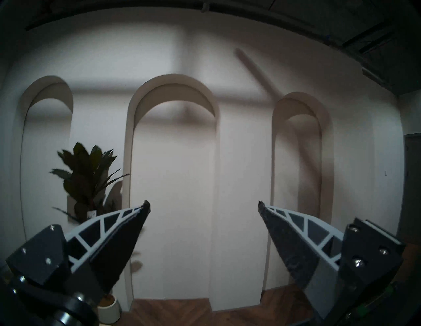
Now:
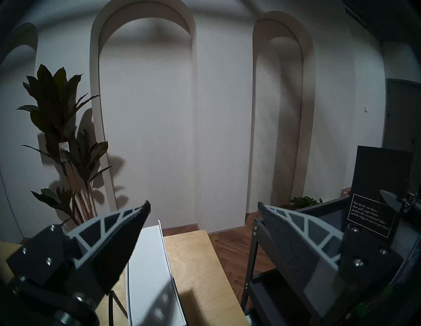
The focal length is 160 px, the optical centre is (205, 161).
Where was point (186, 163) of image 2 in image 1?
[203, 235]
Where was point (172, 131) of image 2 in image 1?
[192, 203]
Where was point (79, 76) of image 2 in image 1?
[113, 155]
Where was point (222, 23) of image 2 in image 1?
[244, 109]
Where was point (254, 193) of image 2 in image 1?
[272, 268]
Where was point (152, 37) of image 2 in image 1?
[182, 119]
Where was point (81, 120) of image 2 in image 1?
[111, 191]
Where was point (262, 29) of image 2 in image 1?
[281, 108]
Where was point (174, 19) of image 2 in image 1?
[201, 103]
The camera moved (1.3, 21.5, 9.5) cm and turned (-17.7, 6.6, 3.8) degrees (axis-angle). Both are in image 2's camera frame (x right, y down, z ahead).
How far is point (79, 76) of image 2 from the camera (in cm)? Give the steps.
Match in image 1: (113, 155)
Lens distortion: too large to triangulate
Estimated depth ≈ 81.3 cm
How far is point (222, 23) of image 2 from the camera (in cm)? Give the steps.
Match in image 1: (244, 109)
Lens distortion: too large to triangulate
Estimated depth ≈ 114.8 cm
